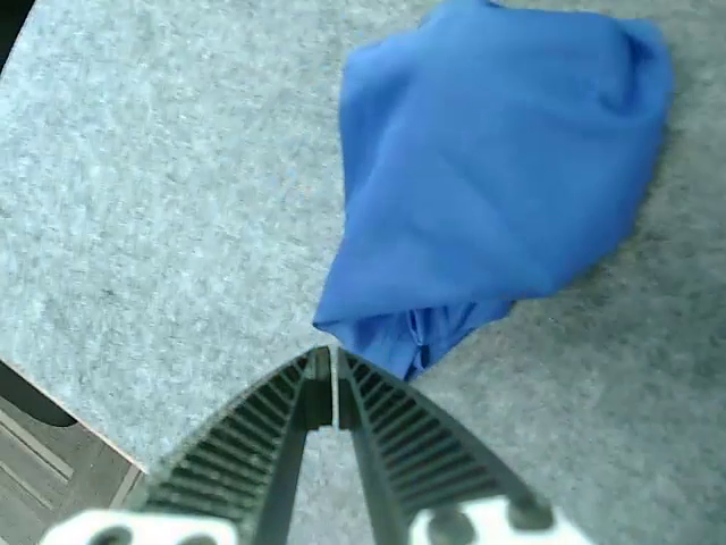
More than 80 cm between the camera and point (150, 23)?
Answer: no
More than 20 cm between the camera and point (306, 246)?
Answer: yes
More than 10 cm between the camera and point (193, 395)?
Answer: yes
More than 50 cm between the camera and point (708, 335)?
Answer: no
